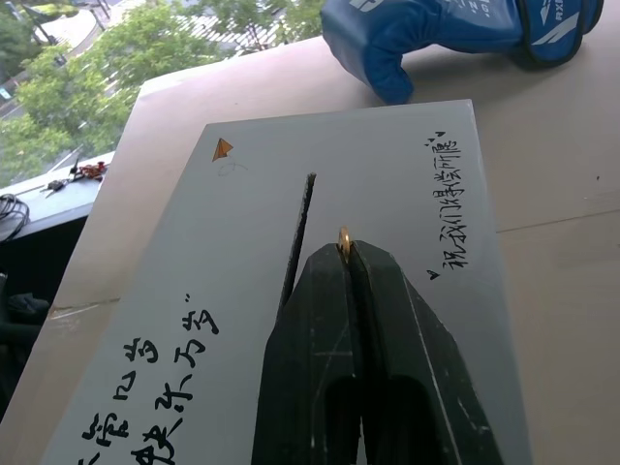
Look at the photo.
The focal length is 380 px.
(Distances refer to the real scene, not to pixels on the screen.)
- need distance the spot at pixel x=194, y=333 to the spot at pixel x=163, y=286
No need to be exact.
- 1 in.
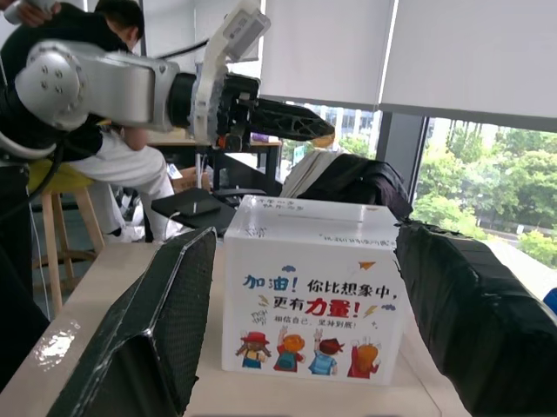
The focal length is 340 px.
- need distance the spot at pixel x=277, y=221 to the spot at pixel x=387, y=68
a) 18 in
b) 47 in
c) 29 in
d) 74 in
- c
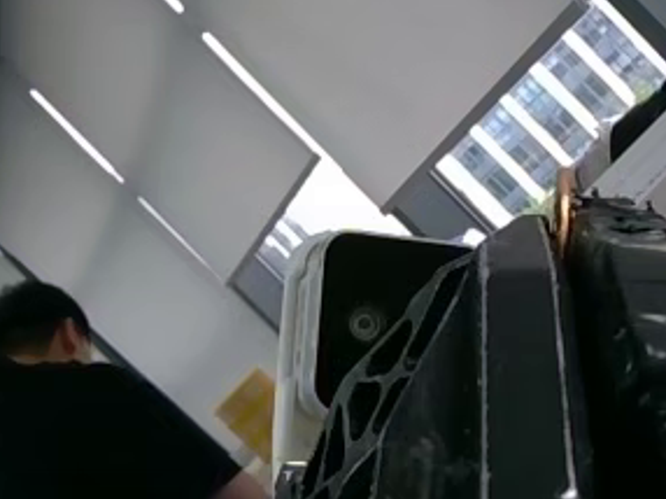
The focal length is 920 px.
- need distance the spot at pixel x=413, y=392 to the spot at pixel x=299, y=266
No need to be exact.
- 5 in.
